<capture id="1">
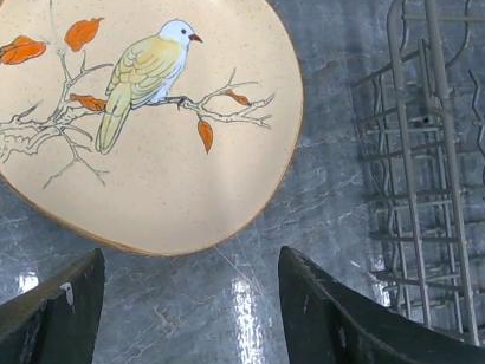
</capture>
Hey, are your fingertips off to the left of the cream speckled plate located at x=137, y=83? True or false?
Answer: False
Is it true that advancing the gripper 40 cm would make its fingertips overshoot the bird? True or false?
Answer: True
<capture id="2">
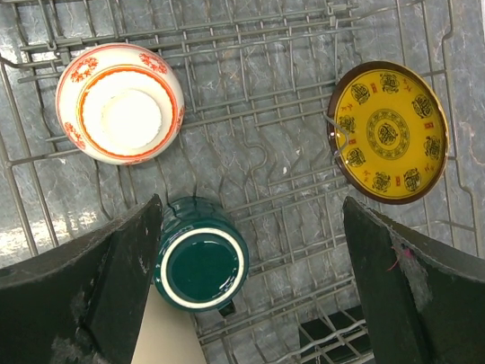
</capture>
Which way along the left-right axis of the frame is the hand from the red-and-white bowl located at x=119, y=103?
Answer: right
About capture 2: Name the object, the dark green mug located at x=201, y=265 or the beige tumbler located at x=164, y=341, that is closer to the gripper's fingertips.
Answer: dark green mug
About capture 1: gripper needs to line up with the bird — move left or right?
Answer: left
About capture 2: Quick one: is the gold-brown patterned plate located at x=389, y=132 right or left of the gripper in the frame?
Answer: right
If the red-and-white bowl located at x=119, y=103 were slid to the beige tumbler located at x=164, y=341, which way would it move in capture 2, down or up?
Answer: down
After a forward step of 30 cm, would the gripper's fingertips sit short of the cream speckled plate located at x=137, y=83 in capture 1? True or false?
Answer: False
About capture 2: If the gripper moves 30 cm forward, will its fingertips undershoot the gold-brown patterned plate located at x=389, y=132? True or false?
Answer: False
